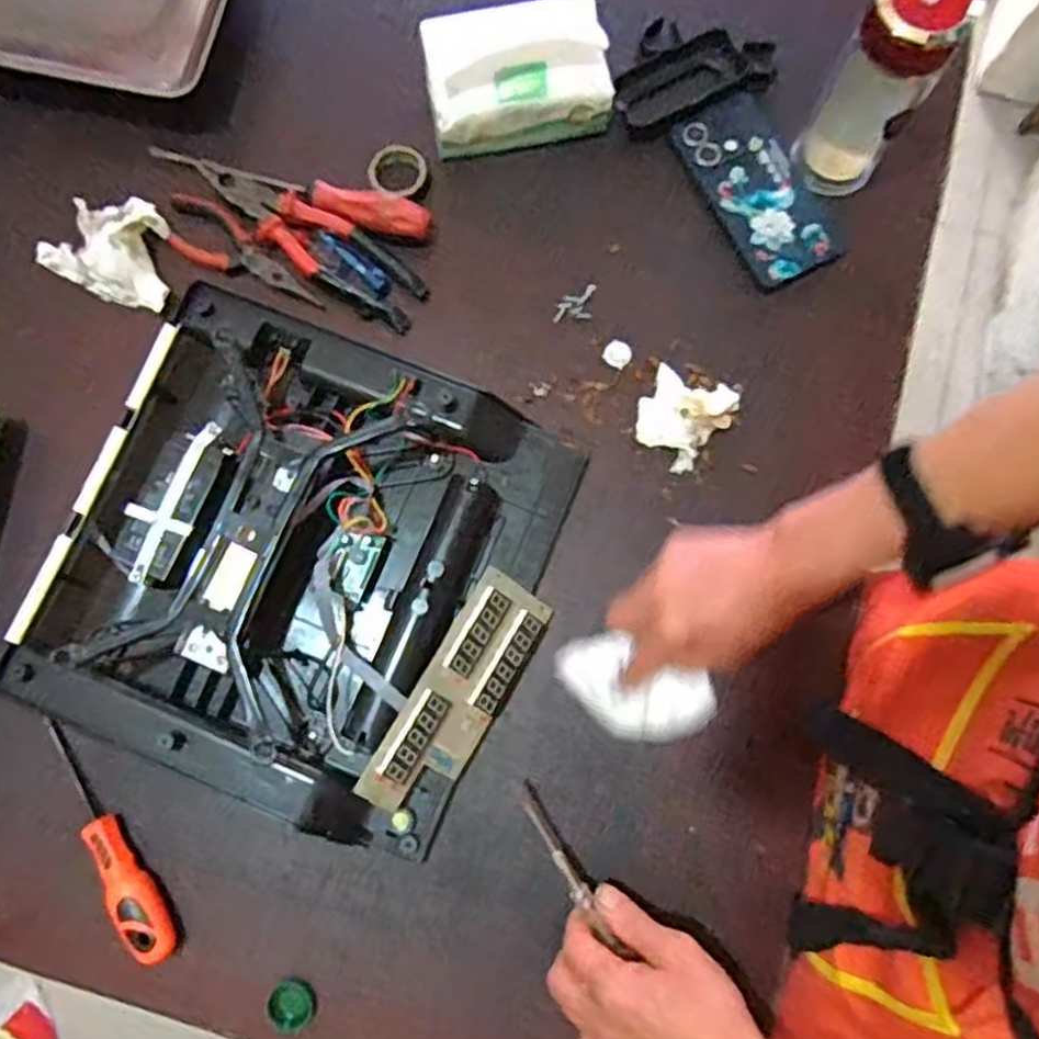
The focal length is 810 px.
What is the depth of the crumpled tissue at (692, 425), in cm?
62.5
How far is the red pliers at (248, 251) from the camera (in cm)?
66.5
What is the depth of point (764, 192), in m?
0.653
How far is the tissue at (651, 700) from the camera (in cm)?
59.0
